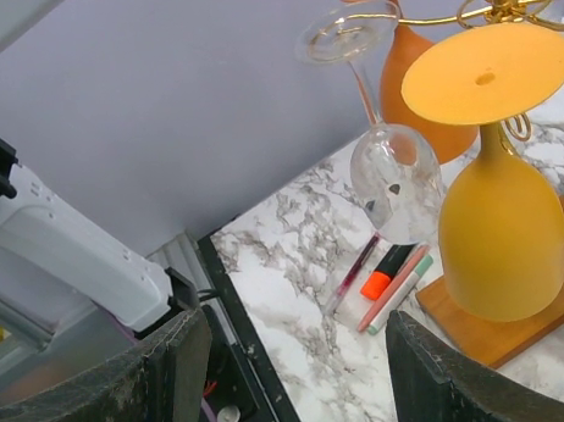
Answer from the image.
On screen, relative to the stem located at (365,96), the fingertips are lower.
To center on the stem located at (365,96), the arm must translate right.
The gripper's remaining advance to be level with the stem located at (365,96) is 8.6 in.
